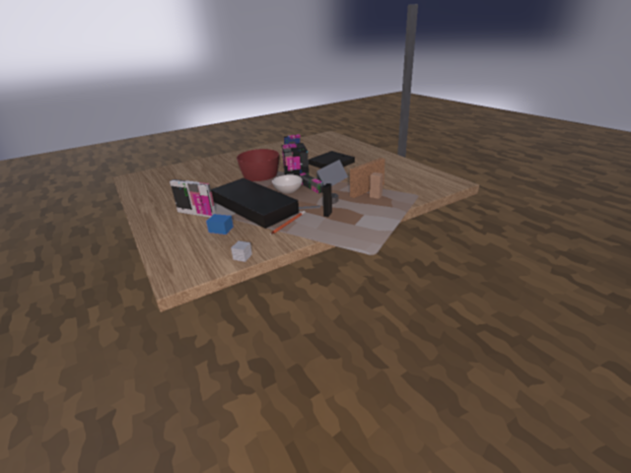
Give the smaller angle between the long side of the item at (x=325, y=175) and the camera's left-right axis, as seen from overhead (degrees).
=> 51 degrees
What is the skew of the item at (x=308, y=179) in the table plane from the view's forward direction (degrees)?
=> 33 degrees
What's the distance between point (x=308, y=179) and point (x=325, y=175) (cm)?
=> 5.6 centimeters
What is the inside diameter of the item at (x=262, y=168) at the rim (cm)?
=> 13.1 centimeters
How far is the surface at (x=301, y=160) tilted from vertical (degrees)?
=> 0 degrees
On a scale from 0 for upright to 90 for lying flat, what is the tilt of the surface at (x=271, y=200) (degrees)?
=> 90 degrees
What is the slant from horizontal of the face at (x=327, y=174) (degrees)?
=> 58 degrees
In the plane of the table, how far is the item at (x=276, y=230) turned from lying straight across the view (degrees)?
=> 55 degrees
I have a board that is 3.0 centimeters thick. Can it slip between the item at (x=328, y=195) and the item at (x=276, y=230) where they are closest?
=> yep
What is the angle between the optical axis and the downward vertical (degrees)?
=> 59 degrees
